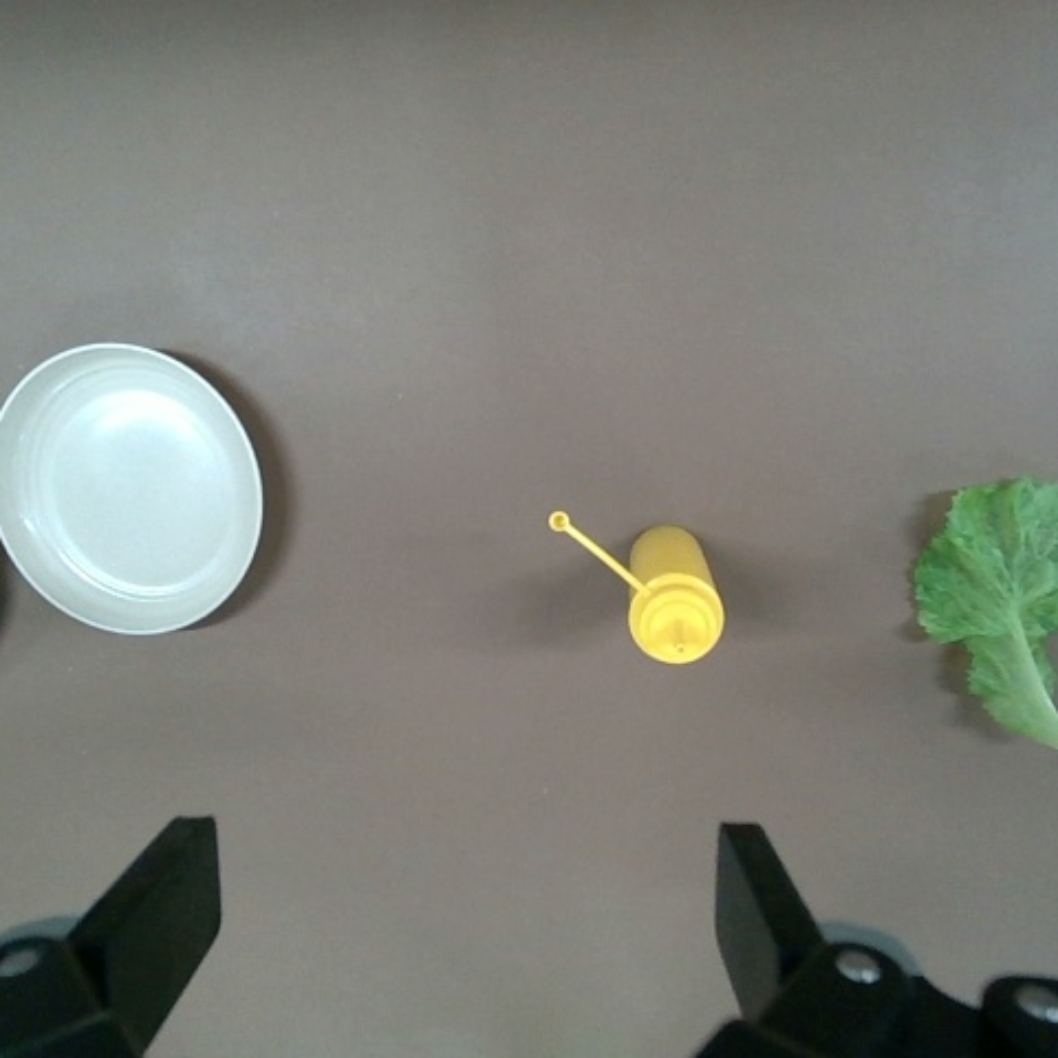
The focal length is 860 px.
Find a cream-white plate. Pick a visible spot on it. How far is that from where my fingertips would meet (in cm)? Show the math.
Where the fingertips would meet: pixel (476, 842), depth ≈ 16.4 cm
Cream-white plate: pixel (122, 463), depth ≈ 58.7 cm
Forward = object depth - fingertip depth = 58.7 - 16.4 = 42.3 cm
Right of the fingertips ≈ -27.3 cm
Down from the fingertips ≈ -10.7 cm
Total distance = √(forward² + right² + down²) = √(42.3² + (-27.3)² + (-10.7)²) = 51.5 cm
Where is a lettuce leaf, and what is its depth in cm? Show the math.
Location: (1023, 552)
Opposite edges: (984, 702), (1034, 481)
Size in pixels = √((1034 - 984)² + (702 - 481)²) = 227 px
Physical size ≈ 14.2 cm
Depth = focal length · physical size / size in pixels = 860 · 14.2 / 227 = 53.8 cm
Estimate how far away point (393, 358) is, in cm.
56.0
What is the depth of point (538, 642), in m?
0.585
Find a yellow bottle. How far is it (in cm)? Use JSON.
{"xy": [675, 607], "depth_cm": 42.1}
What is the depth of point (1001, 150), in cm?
49.8
